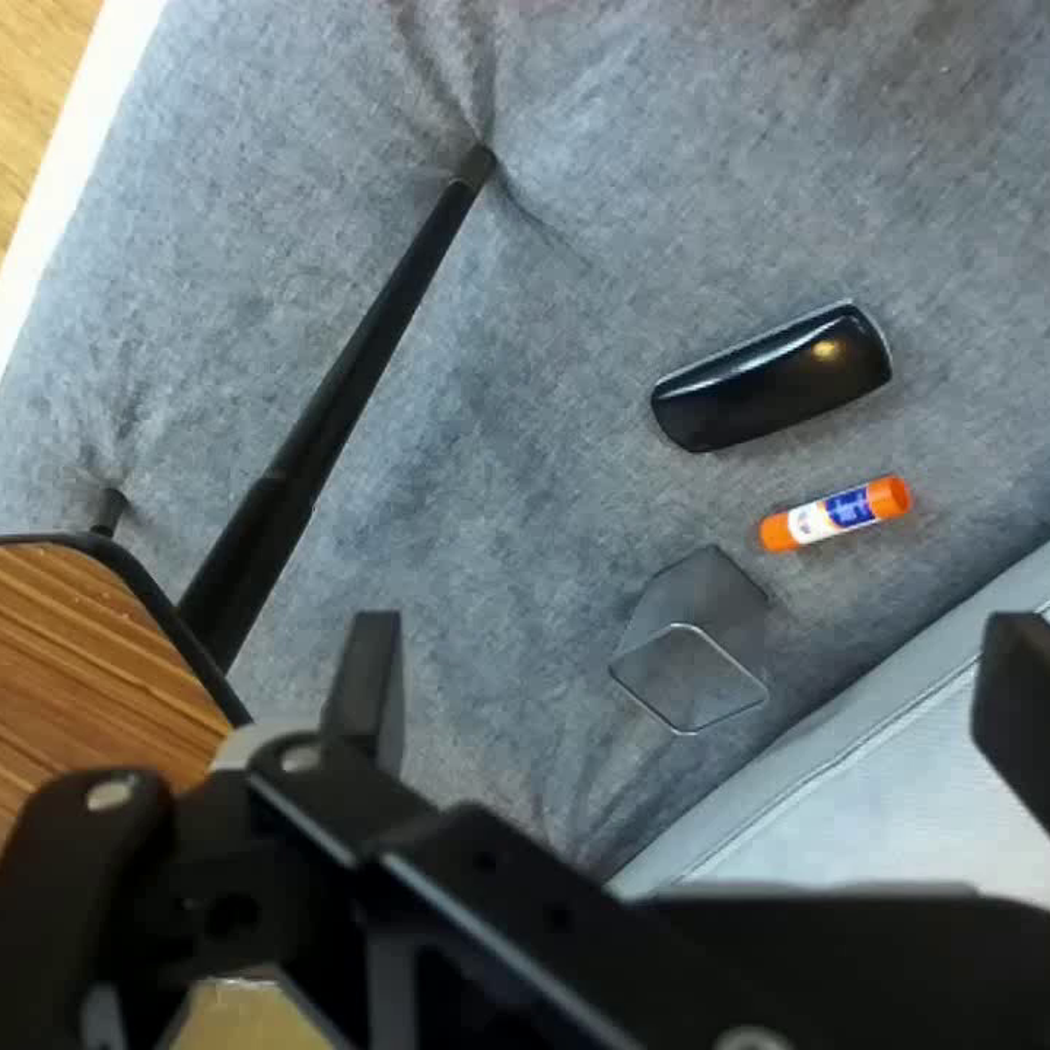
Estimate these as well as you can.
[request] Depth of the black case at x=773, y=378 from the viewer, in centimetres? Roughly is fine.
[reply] 69 centimetres.
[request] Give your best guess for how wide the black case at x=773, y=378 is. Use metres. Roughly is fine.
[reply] 0.06 metres.
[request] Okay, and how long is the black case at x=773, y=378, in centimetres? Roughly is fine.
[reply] 16 centimetres.
